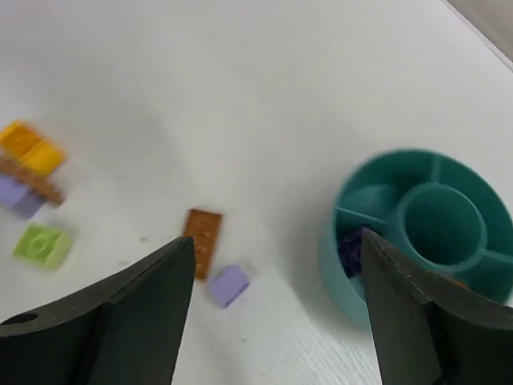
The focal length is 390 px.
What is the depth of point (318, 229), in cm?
38.6
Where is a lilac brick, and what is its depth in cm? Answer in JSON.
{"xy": [8, 192], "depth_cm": 33.8}
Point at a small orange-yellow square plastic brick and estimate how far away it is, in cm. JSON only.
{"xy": [19, 140], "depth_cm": 37.0}
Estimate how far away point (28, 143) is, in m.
0.369
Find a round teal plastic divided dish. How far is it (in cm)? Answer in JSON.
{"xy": [425, 201], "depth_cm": 30.3}
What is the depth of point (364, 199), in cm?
37.6
